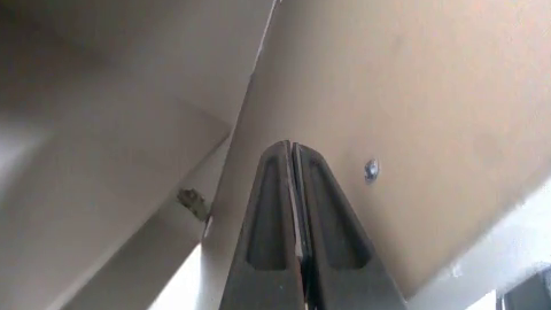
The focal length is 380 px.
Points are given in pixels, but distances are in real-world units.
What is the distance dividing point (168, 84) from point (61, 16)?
18.2 cm

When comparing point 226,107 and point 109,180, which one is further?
point 226,107

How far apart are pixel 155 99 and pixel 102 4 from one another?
141mm

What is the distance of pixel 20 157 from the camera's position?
38.9cm

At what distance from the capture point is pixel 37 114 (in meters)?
0.440

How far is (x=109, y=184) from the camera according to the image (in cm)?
40.7

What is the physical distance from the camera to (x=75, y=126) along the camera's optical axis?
1.466 ft

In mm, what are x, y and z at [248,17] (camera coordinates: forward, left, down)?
(447, 33, -161)

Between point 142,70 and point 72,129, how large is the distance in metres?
0.142

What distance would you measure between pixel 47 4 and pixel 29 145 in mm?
246

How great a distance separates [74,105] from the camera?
1.548ft

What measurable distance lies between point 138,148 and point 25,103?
14.6 centimetres

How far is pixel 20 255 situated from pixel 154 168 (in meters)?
0.168

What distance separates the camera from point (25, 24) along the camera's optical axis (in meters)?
0.549

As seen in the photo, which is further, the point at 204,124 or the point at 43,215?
the point at 204,124

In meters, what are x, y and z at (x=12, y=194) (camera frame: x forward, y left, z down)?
(0.357, 0.262, 0.039)

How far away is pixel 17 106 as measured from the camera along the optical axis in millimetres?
438

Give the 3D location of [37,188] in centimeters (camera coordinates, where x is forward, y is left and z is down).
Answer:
(37.2, 24.5, 3.5)

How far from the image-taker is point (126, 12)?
1.630 feet

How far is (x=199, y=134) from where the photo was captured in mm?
516

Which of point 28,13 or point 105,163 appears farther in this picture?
point 28,13
